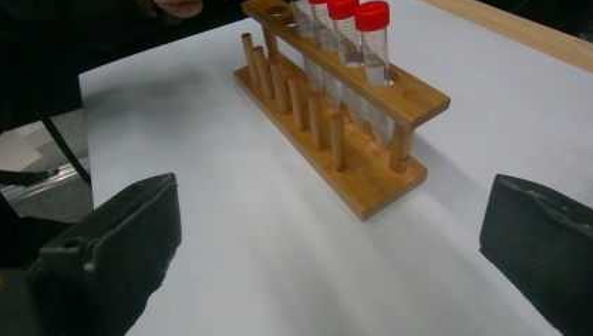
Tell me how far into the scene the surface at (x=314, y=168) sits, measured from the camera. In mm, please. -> 276 mm
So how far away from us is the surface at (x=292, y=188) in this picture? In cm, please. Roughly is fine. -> 27 cm
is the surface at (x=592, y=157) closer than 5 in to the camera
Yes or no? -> no
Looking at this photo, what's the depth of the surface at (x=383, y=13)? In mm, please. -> 182 mm
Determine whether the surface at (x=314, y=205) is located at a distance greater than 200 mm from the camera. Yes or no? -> yes
